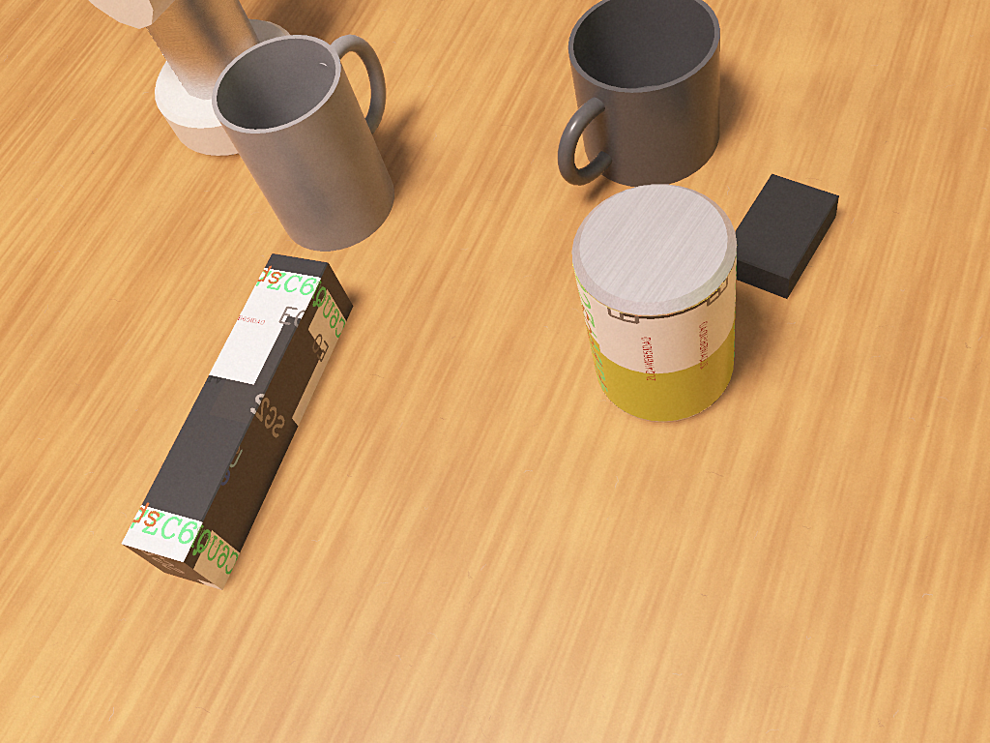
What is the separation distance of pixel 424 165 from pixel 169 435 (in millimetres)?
237

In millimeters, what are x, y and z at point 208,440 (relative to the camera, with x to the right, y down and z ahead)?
(-150, 36, 507)

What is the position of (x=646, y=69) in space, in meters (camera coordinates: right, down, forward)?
(0.097, -0.193, 0.619)

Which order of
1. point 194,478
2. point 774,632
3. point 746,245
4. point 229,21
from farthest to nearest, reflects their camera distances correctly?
1. point 229,21
2. point 746,245
3. point 194,478
4. point 774,632

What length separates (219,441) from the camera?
50.5 cm

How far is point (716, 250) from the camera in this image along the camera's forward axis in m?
0.427

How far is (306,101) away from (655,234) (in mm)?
276

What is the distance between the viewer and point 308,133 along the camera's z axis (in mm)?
536

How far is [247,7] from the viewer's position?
2.506 feet

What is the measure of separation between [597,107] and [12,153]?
462 millimetres

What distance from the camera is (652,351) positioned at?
0.448m

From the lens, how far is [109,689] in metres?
0.498

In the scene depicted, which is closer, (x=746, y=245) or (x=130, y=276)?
(x=746, y=245)

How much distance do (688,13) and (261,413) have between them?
1.104ft

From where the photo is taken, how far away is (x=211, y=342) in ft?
1.968

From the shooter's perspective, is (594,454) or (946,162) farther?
(946,162)

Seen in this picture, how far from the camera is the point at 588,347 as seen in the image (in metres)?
0.545
